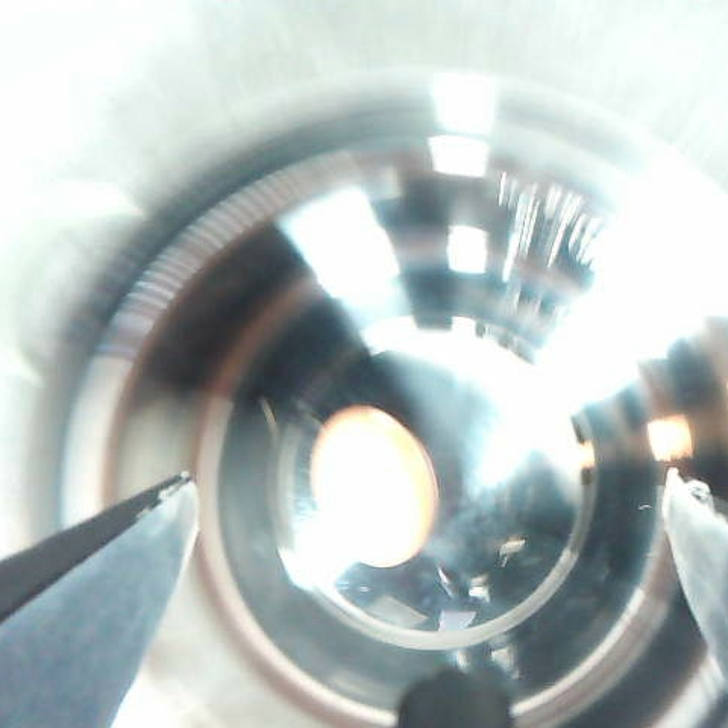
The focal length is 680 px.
Which way should the end effector shift to line up with the egg, left or right?
Left, that's it.

Teleop check — nudging the hand 0.3 metres forward, would it still be short of the egg?
no

